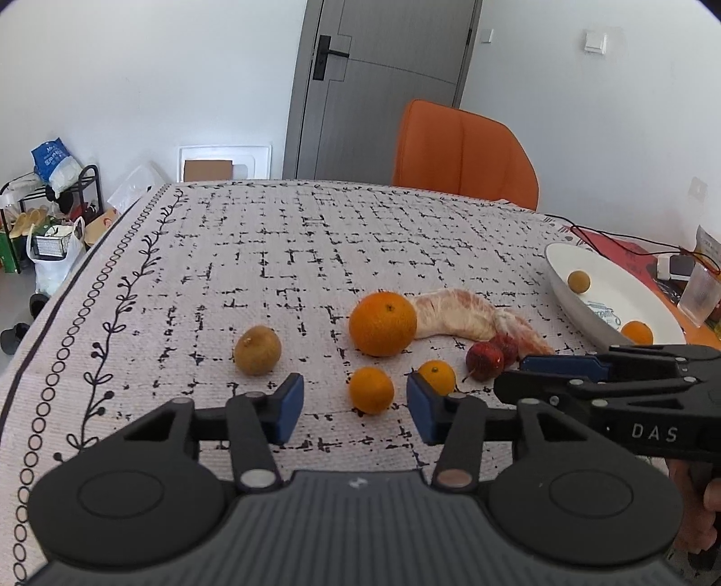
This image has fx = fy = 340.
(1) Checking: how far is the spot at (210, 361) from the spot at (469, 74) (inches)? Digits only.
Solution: 74.7
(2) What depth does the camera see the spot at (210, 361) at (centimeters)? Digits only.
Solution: 17.8
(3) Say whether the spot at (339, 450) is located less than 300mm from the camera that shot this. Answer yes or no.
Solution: yes
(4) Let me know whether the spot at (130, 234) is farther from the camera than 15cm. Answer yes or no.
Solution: yes
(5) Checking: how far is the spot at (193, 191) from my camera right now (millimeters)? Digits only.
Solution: 382
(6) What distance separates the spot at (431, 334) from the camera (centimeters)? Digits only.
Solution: 23.4
